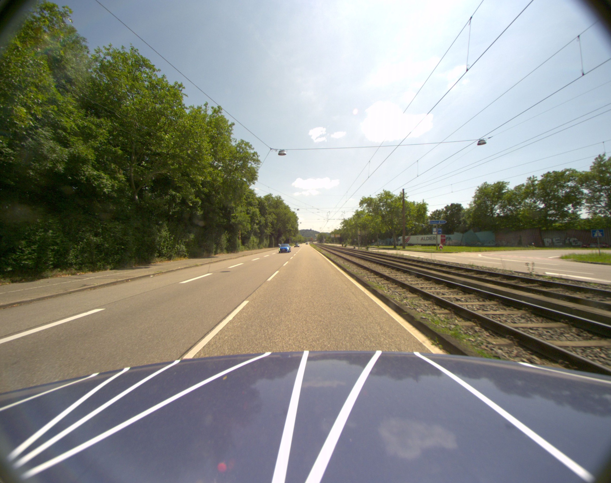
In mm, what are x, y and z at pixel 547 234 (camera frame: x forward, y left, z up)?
(49826, -55959, 2301)

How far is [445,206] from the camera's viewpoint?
75.5m

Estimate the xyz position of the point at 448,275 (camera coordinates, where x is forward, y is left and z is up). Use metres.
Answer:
(9.24, -6.12, -1.35)

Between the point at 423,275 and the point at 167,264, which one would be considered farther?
the point at 167,264

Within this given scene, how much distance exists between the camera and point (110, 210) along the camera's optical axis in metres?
13.3

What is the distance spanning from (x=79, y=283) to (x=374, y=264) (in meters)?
15.9

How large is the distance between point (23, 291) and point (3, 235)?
2.78 meters

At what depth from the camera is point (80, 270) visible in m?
11.6

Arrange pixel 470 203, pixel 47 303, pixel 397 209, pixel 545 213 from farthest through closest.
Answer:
pixel 470 203 > pixel 545 213 > pixel 397 209 > pixel 47 303

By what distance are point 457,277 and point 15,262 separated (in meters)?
18.5

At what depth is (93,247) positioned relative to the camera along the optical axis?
12.4 metres

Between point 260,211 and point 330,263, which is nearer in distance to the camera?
point 330,263

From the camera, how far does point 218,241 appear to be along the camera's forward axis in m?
28.7

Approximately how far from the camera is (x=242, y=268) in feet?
49.4

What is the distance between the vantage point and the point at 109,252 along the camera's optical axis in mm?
13129

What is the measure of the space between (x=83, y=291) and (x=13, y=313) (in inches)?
90.5

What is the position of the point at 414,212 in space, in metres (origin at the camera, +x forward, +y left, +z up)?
(43.04, -21.57, 6.27)

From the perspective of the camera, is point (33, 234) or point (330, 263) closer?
point (33, 234)

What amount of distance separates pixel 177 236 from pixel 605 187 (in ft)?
248

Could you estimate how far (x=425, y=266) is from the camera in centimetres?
1332

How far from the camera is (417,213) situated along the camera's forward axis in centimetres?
4588

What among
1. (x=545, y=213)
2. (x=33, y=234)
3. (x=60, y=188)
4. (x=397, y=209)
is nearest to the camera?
(x=33, y=234)

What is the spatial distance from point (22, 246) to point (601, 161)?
78.6 metres
